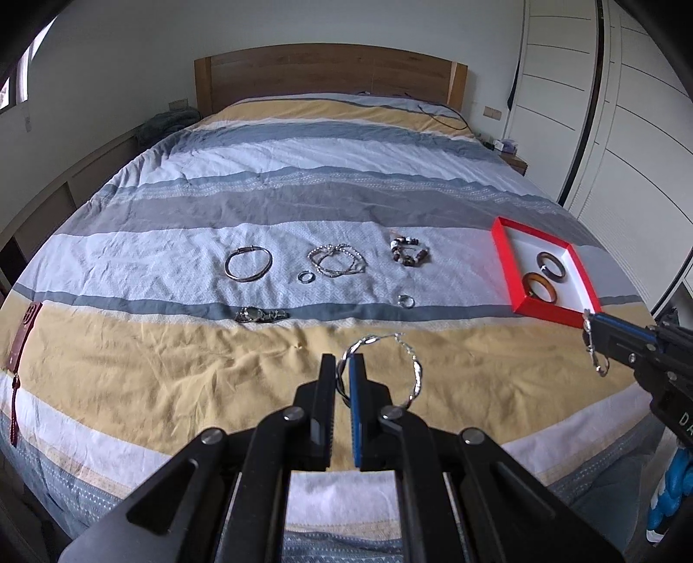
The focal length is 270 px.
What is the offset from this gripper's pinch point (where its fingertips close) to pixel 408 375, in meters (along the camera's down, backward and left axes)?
(0.051, -0.126, -0.067)

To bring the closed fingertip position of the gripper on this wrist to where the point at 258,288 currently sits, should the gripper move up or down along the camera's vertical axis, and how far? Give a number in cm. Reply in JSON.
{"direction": "up", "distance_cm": 3.9}

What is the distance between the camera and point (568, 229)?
0.538m

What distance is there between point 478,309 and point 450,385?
13.1 centimetres

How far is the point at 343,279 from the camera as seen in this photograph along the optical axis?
1.144 ft

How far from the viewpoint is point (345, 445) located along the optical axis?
20.7cm

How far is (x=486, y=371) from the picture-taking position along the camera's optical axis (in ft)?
0.872

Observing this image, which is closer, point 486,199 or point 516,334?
point 516,334

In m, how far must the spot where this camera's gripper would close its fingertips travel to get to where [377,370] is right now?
0.141

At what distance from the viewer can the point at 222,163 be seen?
2.172ft

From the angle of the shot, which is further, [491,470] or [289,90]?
[289,90]

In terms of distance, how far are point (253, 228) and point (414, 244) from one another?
268mm

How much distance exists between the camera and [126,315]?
27.7 centimetres

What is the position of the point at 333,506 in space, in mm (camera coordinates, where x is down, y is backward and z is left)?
(175, -166, 8)

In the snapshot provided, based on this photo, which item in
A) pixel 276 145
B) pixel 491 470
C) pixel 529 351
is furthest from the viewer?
pixel 276 145

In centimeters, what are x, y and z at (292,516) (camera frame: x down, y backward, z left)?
(18.2, -15.6, 4.1)

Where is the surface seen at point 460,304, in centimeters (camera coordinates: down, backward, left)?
(1.7, -33.8, -16.0)

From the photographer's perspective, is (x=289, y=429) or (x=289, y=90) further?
(x=289, y=90)

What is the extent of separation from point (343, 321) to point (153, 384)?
0.233 metres

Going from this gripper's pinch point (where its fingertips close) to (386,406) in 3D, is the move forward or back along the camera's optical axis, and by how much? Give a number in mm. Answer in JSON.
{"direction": "back", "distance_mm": 46}

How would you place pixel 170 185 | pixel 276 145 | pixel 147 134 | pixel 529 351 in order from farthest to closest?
pixel 147 134
pixel 276 145
pixel 170 185
pixel 529 351

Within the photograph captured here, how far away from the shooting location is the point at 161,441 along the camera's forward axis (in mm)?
187

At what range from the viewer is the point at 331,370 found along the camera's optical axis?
10.6cm

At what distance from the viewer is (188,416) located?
0.211 meters

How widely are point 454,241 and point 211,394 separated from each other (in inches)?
16.97

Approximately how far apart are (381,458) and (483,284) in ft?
1.200

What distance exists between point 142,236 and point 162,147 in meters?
0.759
